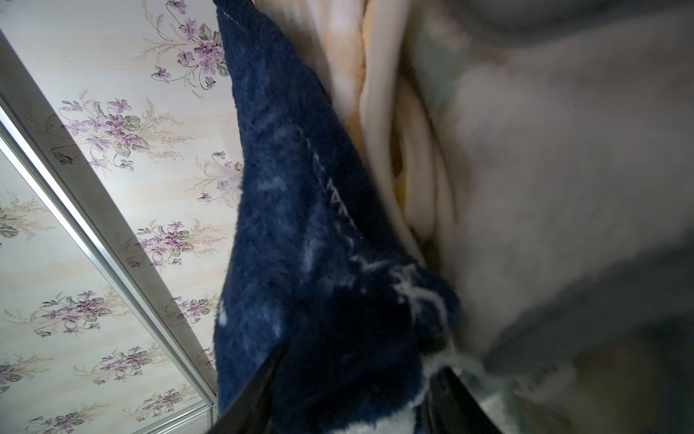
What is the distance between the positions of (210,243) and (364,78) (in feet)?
1.981

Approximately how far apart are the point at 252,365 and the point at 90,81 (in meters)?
0.504

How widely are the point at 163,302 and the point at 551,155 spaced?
77.6 centimetres

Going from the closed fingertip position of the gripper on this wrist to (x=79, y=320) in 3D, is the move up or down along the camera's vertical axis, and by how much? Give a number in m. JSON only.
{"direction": "down", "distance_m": 0.166}

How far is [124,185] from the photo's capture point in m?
0.444

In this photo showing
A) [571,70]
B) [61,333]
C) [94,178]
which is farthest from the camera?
[61,333]

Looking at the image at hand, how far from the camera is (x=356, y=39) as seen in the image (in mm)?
84

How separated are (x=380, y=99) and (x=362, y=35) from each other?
24 mm

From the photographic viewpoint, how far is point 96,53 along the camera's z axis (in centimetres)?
34.9

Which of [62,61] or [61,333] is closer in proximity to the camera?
[62,61]

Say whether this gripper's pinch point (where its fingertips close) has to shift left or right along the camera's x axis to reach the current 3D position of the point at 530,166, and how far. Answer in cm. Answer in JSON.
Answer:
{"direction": "right", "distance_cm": 3.9}

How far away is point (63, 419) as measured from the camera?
0.642 metres

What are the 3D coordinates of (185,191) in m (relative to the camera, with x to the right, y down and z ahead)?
(-0.331, -0.047, 0.494)

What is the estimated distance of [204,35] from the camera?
0.388m

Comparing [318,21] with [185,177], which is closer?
[318,21]

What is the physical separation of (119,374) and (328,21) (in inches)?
37.38

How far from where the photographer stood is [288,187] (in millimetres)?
86

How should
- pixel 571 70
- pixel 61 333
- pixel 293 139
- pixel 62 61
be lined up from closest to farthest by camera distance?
pixel 571 70, pixel 293 139, pixel 62 61, pixel 61 333

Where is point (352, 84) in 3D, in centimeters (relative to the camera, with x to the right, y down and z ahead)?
(0.1, -4.4, 8.8)

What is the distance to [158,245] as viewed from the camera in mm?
526

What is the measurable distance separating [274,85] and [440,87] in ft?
0.215

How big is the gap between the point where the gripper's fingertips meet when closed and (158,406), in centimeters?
105.2

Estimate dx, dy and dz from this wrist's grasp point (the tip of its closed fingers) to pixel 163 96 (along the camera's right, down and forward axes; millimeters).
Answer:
(-310, -236, 309)

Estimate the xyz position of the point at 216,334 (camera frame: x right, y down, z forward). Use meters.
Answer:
(-0.055, 0.046, 0.100)

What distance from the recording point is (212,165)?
1.611 ft

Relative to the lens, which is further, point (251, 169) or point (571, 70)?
point (251, 169)

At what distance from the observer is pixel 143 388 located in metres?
0.713
